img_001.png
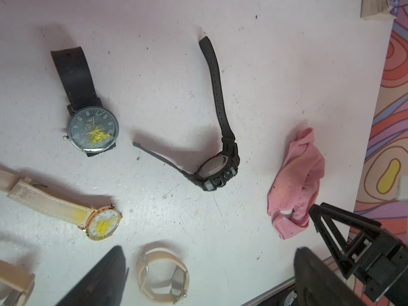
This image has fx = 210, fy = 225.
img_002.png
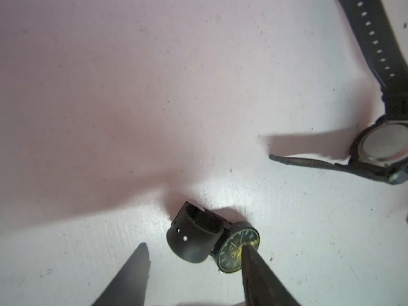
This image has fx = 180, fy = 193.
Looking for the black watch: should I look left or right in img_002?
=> right
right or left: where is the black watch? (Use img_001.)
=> left
